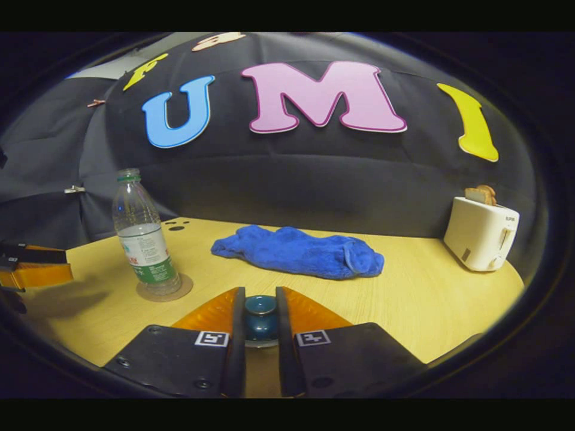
- Which of the nubby blue terry cloth @ <299, 250> and the teacup lid @ <260, 309> is the camera farther from?
(A) the teacup lid
(B) the nubby blue terry cloth
- B
- Give me the direct distance from the teacup lid @ <260, 309> to the point at <274, 222>.
(A) 9.1 inches
(B) 30.1 inches
(C) 16.6 inches
- C
- Measure the straight-line distance from the nubby blue terry cloth @ <299, 250> to the point at <128, 303>.
(A) 12.5 inches
(B) 6.2 inches
- A
- If you measured straight from the point at <375, 210> to the point at <163, 122> with a ruler, what would you get?
(A) 28.6 inches
(B) 43.3 inches
- A
